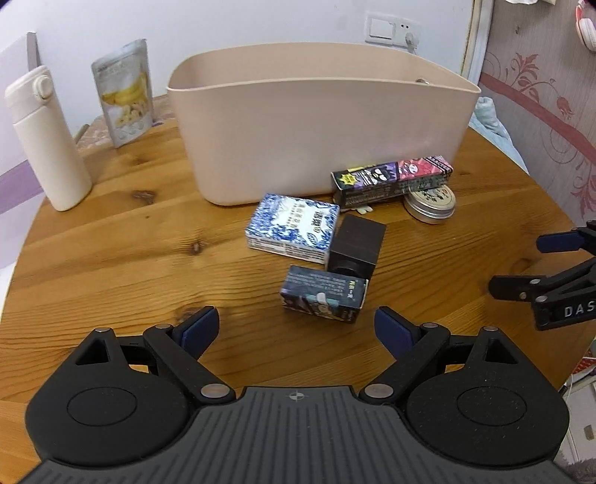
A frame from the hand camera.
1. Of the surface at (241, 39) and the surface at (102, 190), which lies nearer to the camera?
The surface at (102, 190)
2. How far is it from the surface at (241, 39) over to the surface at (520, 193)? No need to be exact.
24 inches
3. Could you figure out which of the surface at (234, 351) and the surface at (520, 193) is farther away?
The surface at (520, 193)
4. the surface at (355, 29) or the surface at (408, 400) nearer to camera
The surface at (408, 400)
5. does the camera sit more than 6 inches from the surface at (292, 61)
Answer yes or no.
Yes
